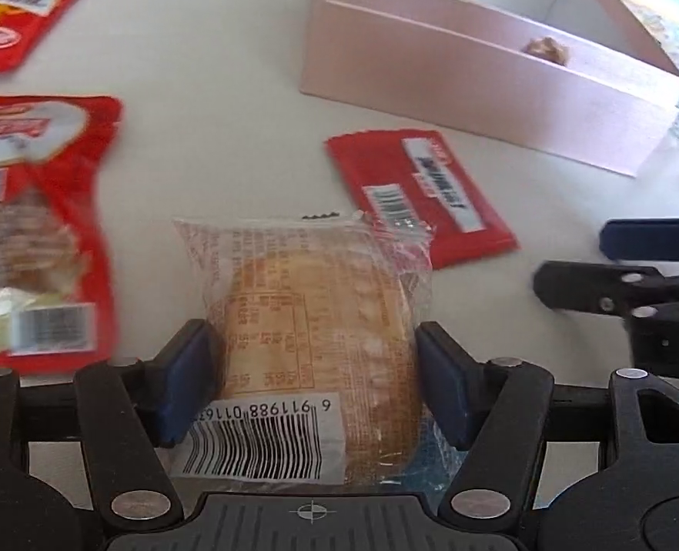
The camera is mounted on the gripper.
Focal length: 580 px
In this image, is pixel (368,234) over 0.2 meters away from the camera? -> no
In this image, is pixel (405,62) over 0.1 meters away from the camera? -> yes
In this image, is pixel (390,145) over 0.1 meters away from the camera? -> yes
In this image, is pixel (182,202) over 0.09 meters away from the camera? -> yes
